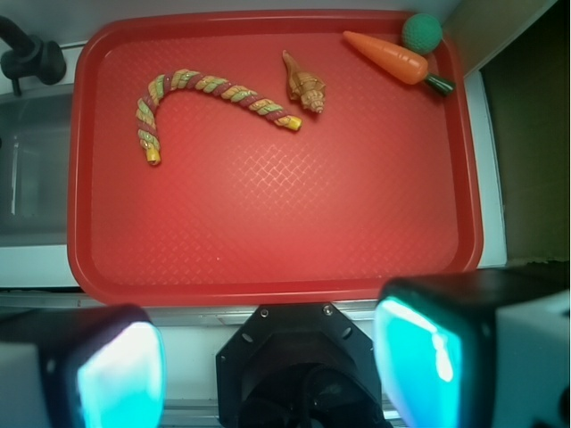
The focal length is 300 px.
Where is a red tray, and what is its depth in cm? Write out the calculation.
Location: (267, 233)
Edges: (69, 162), (472, 152)
Size in pixels = sqrt((472 - 69)^2 + (162 - 152)^2) = 403 px
Physical size: about 40.2 cm
Distance from the camera = focal length * physical size / size in pixels = 300 * 40.2 / 403 = 29.9 cm
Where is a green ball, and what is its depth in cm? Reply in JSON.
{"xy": [422, 33], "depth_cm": 28.3}
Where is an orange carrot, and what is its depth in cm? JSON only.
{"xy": [393, 56], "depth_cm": 28.9}
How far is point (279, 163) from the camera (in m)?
0.296
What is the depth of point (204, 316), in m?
0.284
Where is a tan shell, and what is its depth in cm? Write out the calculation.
Location: (305, 83)
Edges: (290, 95), (309, 72)
Size in pixels = sqrt((309 - 290)^2 + (95 - 72)^2) = 30 px
Physical size: about 2.8 cm
Distance from the camera = focal length * physical size / size in pixels = 300 * 2.8 / 30 = 28.0 cm
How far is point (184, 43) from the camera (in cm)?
30.4
